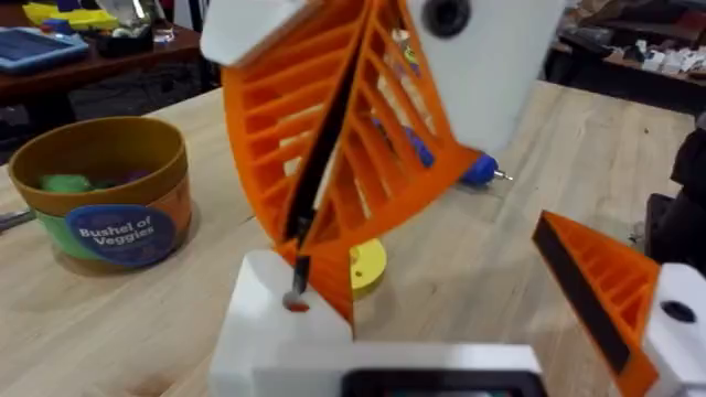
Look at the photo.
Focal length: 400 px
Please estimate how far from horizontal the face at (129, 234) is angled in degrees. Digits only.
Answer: 82
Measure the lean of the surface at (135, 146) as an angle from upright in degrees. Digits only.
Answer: 7
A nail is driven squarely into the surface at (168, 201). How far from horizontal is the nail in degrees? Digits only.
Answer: 6
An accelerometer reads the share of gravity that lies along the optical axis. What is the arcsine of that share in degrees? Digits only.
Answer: 35
